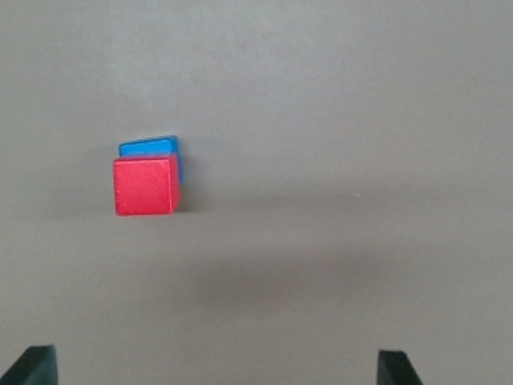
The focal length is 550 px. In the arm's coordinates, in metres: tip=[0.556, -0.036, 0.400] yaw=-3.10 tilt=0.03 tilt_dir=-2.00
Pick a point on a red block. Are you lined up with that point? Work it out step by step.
Red block: pixel (146, 181)
Where the gripper would land: (238, 187)
Gap right in the picture: about -0.076 m
Gap up in the picture: about 0.020 m
Picture right, in the arm's axes = (cos(yaw), sin(yaw)) = (cos(-3.10), sin(-3.10)) = (-0.999, -0.042)
Picture up, in the arm's axes = (-sin(yaw), cos(yaw)) = (0.042, -0.999)
Move = gap right * picture right + gap up * picture up = -0.076 * (-0.999, -0.042) + 0.020 * (0.042, -0.999) = (0.077, -0.017) m
New position = tip + move = (0.556, -0.036) + (0.077, -0.017) = (0.633, -0.053) m
Distance to move = sqrt(0.077^2 + (-0.017)^2) = 0.079 m
Lined up (within 0.02 m)? 0.079 >= 0.02, so no
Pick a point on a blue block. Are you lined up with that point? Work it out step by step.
Blue block: pixel (152, 146)
Where the gripper would land: (238, 187)
Gap right in the picture: about -0.079 m
Gap up in the picture: about 0.046 m
Picture right, in the arm's axes = (cos(yaw), sin(yaw)) = (cos(-3.10), sin(-3.10)) = (-0.999, -0.042)
Picture up, in the arm's axes = (-sin(yaw), cos(yaw)) = (0.042, -0.999)
Move = gap right * picture right + gap up * picture up = -0.079 * (-0.999, -0.042) + 0.046 * (0.042, -0.999) = (0.081, -0.043) m
New position = tip + move = (0.556, -0.036) + (0.081, -0.043) = (0.637, -0.079) m
Distance to move = sqrt(0.081^2 + (-0.043)^2) = 0.092 m
Lined up (within 0.02 m)? 0.092 >= 0.02, so no
